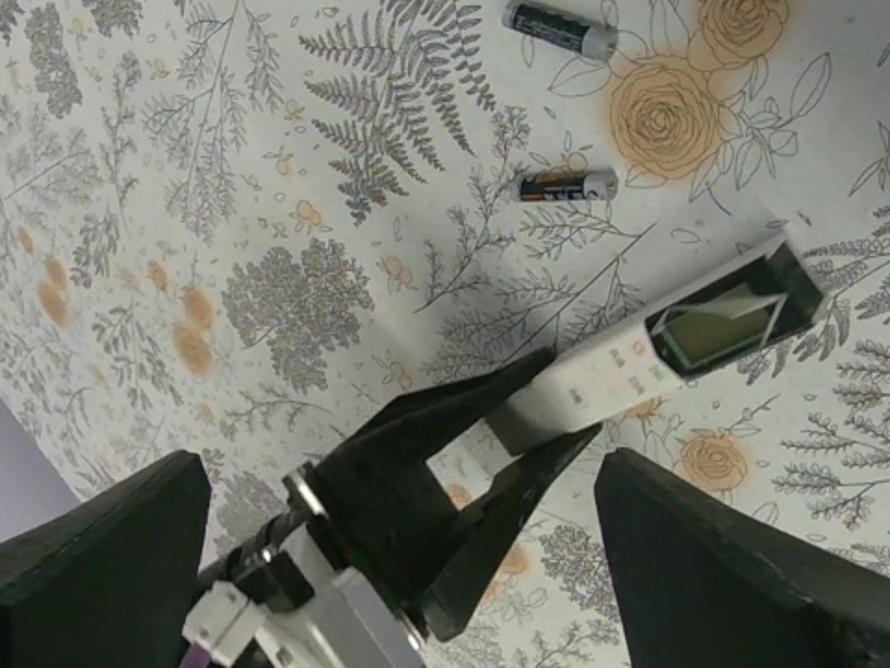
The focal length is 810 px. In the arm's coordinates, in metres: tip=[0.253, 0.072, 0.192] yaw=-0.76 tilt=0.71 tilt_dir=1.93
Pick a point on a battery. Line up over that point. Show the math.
Battery: at (575, 34)
Where the gripper would land: (744, 177)
Offset right in the picture ~ -0.063 m
Offset up in the picture ~ 0.041 m
Picture right, in the arm's axes = (cos(yaw), sin(yaw)) = (cos(-0.76), sin(-0.76)) = (0.725, -0.689)
Picture up, in the arm's axes = (-sin(yaw), cos(yaw)) = (0.689, 0.725)
Move = offset right * picture right + offset up * picture up = -0.063 * (0.725, -0.689) + 0.041 * (0.689, 0.725) = (-0.017, 0.073) m
Goal = tip + move = (0.253, 0.072) + (-0.017, 0.073) = (0.236, 0.145) m
Distance to move = sqrt((-0.017)**2 + 0.073**2) = 0.075 m
Lined up before moving (within 0.02 m)? 0.075 >= 0.02, so no
